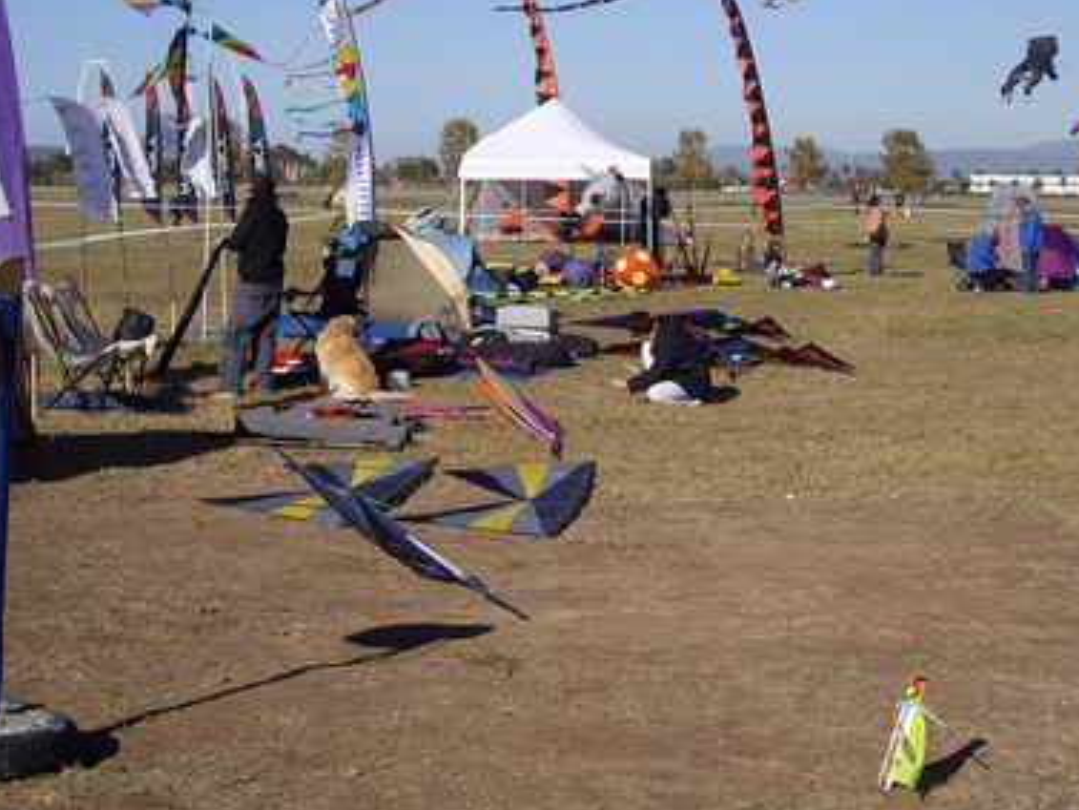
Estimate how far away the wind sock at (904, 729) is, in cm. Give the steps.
Edges: (926, 678), (896, 791)
Actual size ≈ 33.1 cm
Apparent size = √((926 - 896)² + (791 - 678)²) = 117 px
Focal length ≈ 2220 px
Distance from the camera = focal length · actual size / apparent size = 2220 · 33.1 / 117 = 628.1 cm
